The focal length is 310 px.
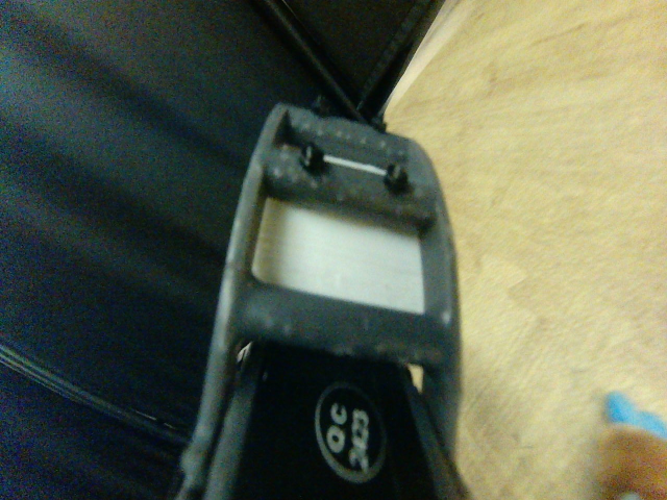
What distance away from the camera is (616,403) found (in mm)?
137
